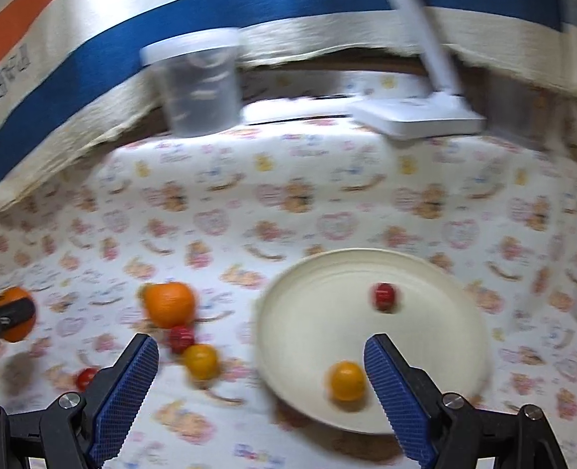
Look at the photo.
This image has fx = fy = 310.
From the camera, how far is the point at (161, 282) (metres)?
About 0.322 metres.
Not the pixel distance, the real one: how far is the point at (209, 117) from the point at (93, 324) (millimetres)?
That's roughly 243 millimetres.
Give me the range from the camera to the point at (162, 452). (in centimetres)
15.6 centimetres from the camera.
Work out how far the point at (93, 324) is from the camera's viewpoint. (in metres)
It's about 0.261 metres away.
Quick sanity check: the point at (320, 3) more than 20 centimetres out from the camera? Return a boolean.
True
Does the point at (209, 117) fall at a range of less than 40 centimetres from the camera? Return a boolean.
True
